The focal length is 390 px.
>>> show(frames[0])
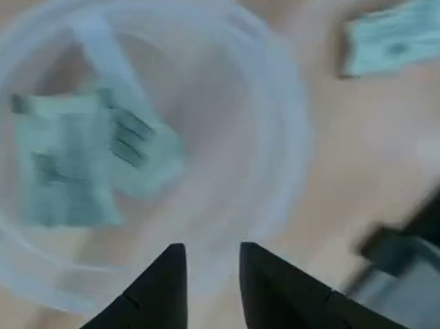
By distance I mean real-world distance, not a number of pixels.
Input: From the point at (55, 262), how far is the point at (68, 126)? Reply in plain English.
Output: That's roughly 7.5cm.
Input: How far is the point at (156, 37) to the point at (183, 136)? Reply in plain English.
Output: ~4.2cm
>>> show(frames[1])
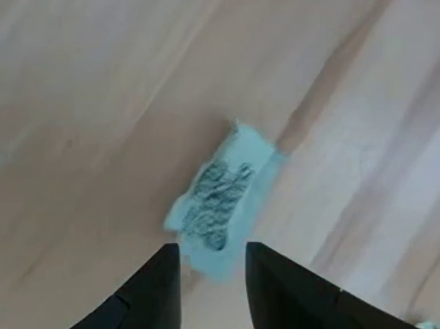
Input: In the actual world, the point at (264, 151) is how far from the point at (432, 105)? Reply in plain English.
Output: Straight line: 9.4cm.
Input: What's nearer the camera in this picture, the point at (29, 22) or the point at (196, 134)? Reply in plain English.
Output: Pretty sure it's the point at (29, 22).
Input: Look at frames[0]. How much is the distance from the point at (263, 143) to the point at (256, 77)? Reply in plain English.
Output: Just about 3.2cm.
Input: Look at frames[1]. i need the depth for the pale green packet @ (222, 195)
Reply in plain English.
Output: I'd estimate 12.9cm.
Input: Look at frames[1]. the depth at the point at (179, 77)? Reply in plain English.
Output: Roughly 12.3cm from the viewpoint.
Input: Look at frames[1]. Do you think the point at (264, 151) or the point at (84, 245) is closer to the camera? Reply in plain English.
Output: the point at (84, 245)
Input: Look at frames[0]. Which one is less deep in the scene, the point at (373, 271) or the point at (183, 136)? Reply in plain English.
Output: Looks like the point at (183, 136).
